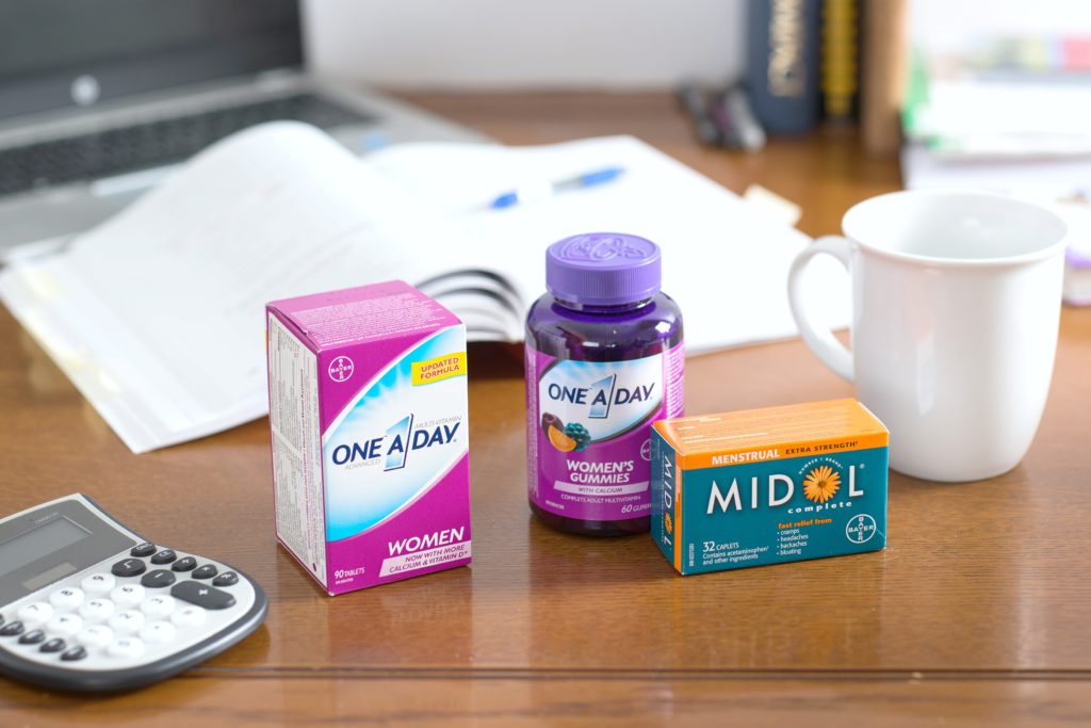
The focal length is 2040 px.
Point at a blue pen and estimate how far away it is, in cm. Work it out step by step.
Pixel: (555, 188)
Edge pixels: (489, 204), (623, 171)
Size in the image = √((623 − 489)² + (204 − 171)²) = 138 px
Actual size ≈ 7.9 cm
Distance from the camera = focal length × actual size / size in the image = 2040 × 7.9 / 138 = 116.8 cm
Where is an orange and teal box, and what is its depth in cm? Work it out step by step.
Pixel: (769, 485)
Edge pixels: (651, 500), (884, 469)
Size in the image = √((884 − 651)² + (500 − 469)²) = 235 px
Actual size ≈ 9.4 cm
Distance from the camera = focal length × actual size / size in the image = 2040 × 9.4 / 235 = 81.6 cm
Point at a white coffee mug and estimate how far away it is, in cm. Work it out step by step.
Pixel: (947, 325)
Edge pixels: (927, 192), (969, 479)
Size in the image = √((969 − 927)² + (479 − 192)²) = 290 px
Actual size ≈ 12.2 cm
Distance from the camera = focal length × actual size / size in the image = 2040 × 12.2 / 290 = 85.8 cm
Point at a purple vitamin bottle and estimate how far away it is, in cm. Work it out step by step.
Pixel: (599, 383)
Edge pixels: (586, 534), (609, 232)
Size in the image = √((609 − 586)² + (534 − 232)²) = 303 px
Actual size ≈ 12.1 cm
Distance from the camera = focal length × actual size / size in the image = 2040 × 12.1 / 303 = 81.5 cm
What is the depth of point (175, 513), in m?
0.874
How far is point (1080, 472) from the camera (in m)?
0.890
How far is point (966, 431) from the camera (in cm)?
86.4
